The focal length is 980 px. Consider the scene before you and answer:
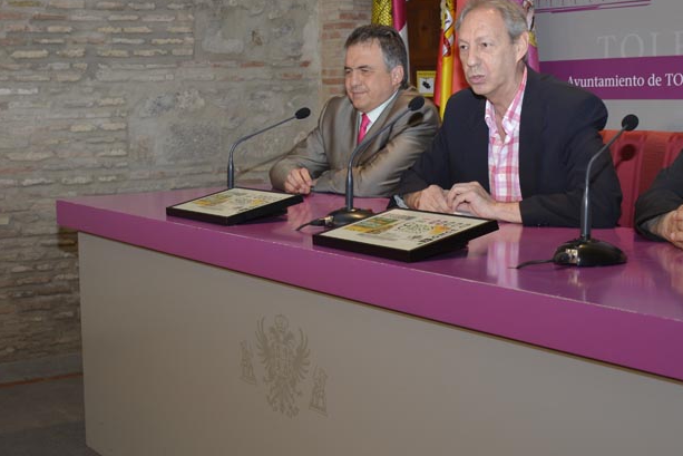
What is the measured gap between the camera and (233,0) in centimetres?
576

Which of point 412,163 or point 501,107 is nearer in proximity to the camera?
point 501,107

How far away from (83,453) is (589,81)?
2727 millimetres

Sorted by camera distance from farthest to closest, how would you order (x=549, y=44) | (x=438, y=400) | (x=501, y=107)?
1. (x=549, y=44)
2. (x=501, y=107)
3. (x=438, y=400)

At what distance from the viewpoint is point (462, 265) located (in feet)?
6.08

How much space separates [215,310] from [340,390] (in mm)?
556

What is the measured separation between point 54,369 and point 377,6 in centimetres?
258

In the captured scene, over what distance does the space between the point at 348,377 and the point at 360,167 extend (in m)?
1.70

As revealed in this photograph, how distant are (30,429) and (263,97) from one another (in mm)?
3032

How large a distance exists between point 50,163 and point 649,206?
367cm

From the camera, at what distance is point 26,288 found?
5252mm

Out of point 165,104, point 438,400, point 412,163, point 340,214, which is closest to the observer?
point 438,400

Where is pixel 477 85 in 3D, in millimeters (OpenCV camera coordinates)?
(399, -420, 2868)

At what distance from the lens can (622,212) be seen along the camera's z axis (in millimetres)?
3653

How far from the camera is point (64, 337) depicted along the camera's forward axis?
5.42 meters

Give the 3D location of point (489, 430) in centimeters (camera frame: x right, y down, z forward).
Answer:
(25, 34, 171)

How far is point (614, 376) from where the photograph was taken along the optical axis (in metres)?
1.51

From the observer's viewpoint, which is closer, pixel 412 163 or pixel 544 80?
pixel 544 80

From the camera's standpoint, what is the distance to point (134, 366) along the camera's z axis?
9.52 feet

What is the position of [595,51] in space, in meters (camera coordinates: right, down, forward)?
(1.15, -0.80, 4.41)

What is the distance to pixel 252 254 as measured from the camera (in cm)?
229

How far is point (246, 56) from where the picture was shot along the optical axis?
5843 millimetres

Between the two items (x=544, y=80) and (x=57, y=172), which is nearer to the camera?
(x=544, y=80)
